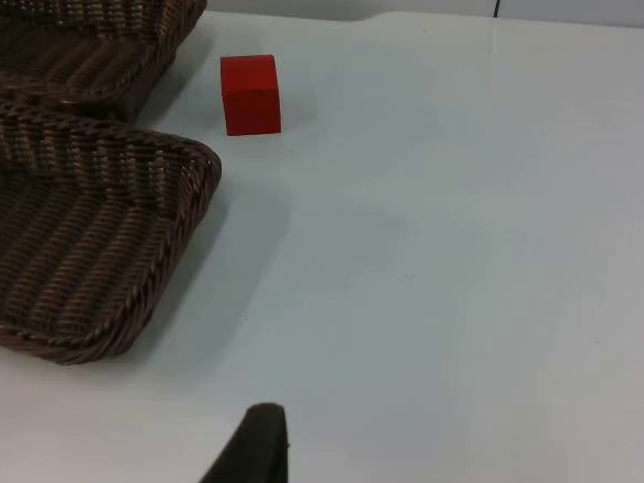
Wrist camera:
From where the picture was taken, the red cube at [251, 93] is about 22.4in away.
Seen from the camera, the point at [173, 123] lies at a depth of 24.2in.
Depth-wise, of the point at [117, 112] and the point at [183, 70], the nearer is the point at [117, 112].
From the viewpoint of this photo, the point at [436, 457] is 15.6in away.
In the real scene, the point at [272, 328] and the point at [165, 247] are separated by 3.7in, point to point.
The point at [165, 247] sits 16.9in from the camera.
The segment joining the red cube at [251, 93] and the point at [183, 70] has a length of 5.3in.
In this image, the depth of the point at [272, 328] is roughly 18.1in.
